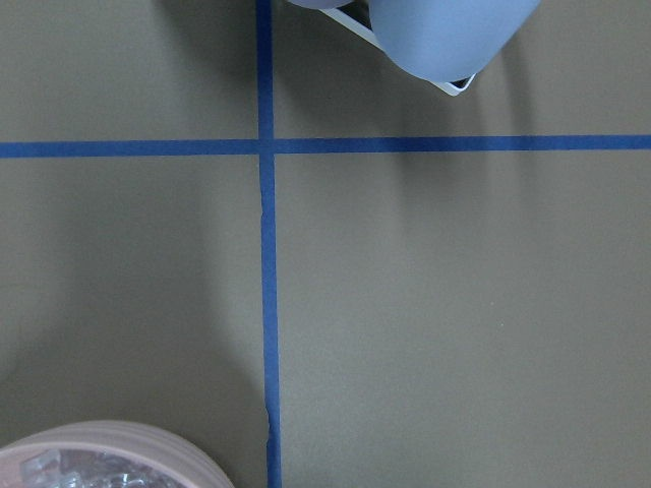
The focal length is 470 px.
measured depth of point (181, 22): 30.7 cm
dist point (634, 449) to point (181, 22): 44.1 cm
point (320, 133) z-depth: 31.7 cm
